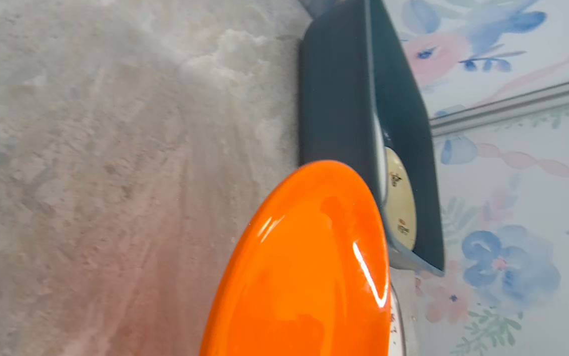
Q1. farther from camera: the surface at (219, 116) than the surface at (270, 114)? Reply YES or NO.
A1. NO

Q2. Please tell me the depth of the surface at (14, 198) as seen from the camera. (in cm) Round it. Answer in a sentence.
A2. Seen from the camera, the surface at (14, 198) lies at a depth of 11 cm.

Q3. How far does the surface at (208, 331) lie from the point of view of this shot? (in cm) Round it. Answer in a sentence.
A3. Looking through the camera, the surface at (208, 331) is about 8 cm away.

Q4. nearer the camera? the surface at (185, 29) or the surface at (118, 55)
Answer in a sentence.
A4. Of the surface at (185, 29) and the surface at (118, 55), the shallower in depth is the surface at (118, 55).

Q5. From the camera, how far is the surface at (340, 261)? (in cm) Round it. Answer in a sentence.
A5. The range from the camera to the surface at (340, 261) is 18 cm.

